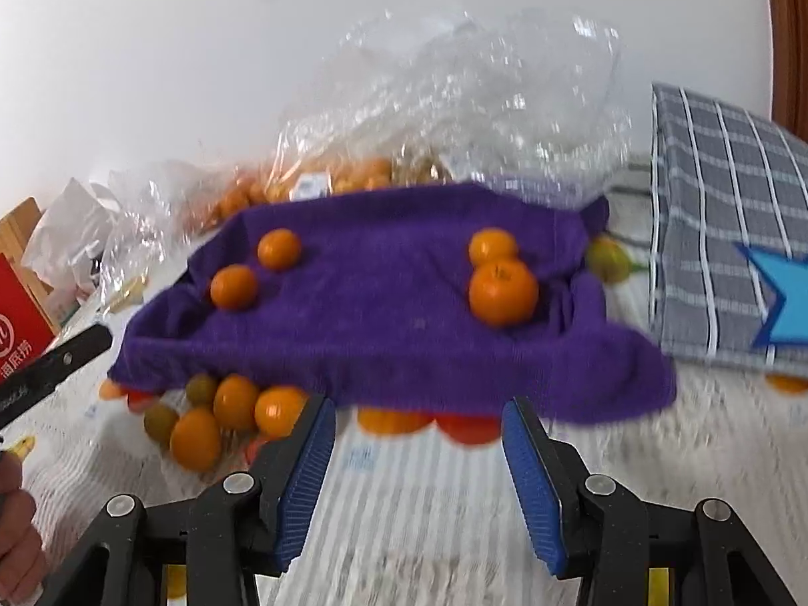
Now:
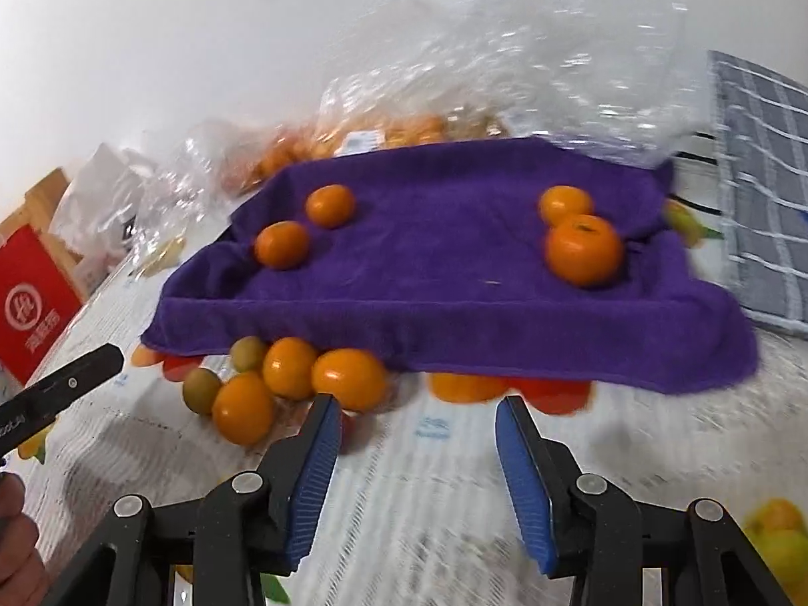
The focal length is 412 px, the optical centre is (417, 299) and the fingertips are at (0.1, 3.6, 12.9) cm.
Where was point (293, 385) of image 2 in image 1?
[239, 419]
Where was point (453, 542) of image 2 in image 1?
[373, 560]
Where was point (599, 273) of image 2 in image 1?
[512, 316]
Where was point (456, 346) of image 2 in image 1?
[382, 385]
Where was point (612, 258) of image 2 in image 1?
[525, 302]
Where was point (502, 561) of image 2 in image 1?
[415, 576]
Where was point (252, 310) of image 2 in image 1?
[205, 351]
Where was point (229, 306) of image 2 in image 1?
[184, 346]
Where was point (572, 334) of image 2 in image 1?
[482, 374]
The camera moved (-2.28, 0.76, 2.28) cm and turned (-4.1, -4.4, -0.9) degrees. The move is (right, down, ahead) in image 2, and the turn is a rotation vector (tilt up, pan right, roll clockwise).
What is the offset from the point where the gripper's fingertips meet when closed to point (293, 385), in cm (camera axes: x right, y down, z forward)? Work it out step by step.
Match in image 1: (239, 419)
Lens distortion: too large to triangulate
Depth ≈ 20.0 cm
Right of the camera ≈ -6.3 cm
Down from the camera ≈ 4.4 cm
Offset = (right, down, depth) − fingertips = (-6.3, 4.4, 20.0) − (0.1, 3.6, 12.9) = (-6.4, 0.8, 7.1) cm
Between the fingers? no
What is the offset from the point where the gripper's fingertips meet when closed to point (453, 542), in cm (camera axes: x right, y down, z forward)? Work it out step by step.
Match in image 1: (373, 560)
Lens distortion: too large to triangulate
Depth ≈ 14.1 cm
Right of the camera ≈ 1.4 cm
Down from the camera ≈ 9.6 cm
Offset = (right, down, depth) − fingertips = (1.4, 9.6, 14.1) − (0.1, 3.6, 12.9) = (1.3, 6.0, 1.2) cm
Between the fingers? no
